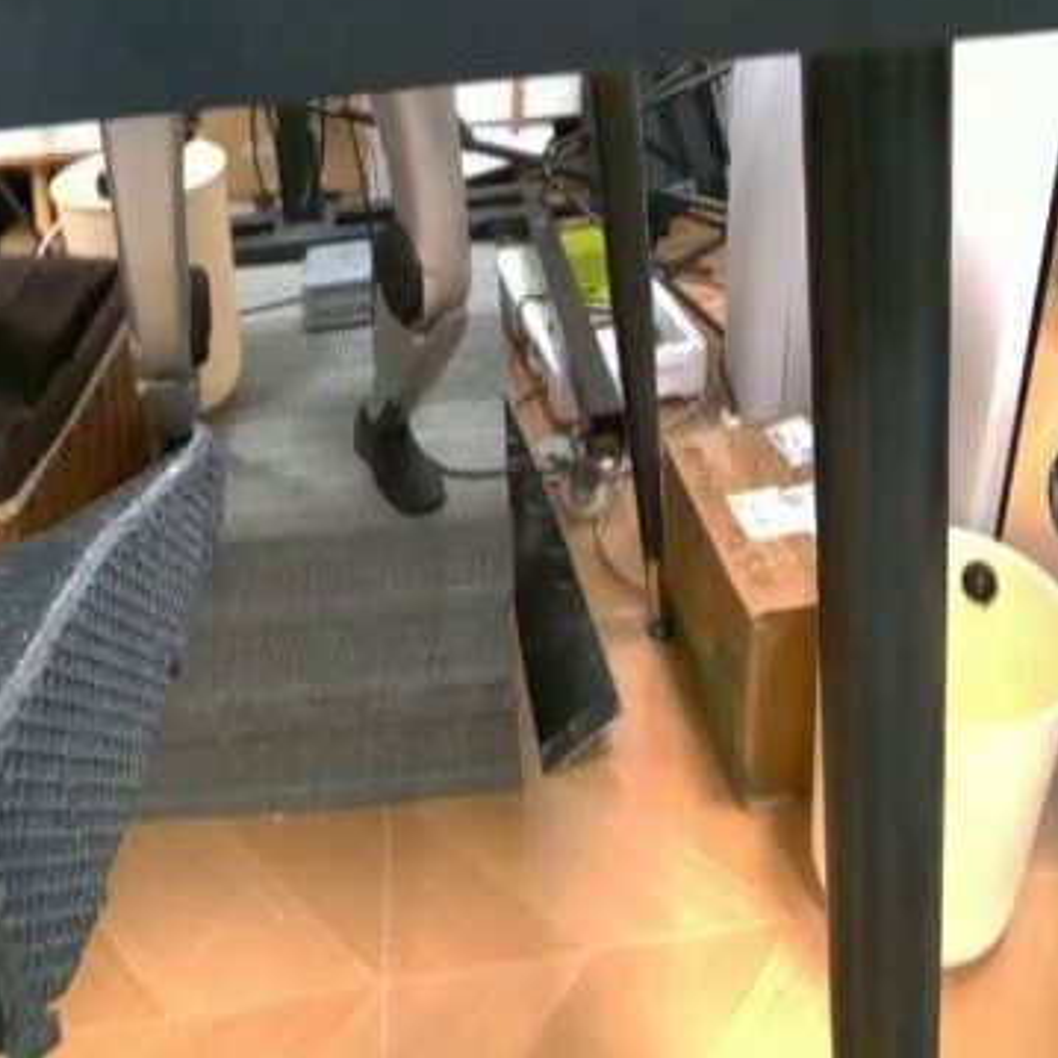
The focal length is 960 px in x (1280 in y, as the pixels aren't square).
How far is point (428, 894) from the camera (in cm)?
101.4
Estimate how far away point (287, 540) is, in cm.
126.3
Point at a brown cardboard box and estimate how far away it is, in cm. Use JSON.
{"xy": [741, 596], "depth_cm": 99.6}
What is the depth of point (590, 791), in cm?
110.0
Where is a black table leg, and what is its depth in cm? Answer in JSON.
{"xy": [879, 110], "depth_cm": 27.7}
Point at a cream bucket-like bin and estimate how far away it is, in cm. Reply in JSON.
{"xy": [1018, 646], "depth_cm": 93.0}
